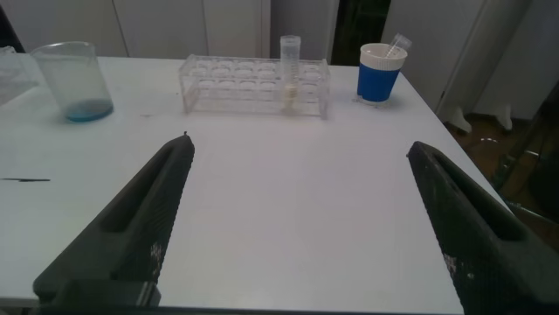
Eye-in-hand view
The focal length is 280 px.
Looking through the camera, pixel <477, 126> is about 179.2 cm away.
Looking through the camera, pixel <117, 292> is about 6.1 cm away.
Looking through the camera, pixel <477, 156> is about 156.4 cm away.
Looking through the camera, pixel <104, 160> is about 38.2 cm away.
Looking through the camera, pixel <426, 125> is about 46.8 cm away.
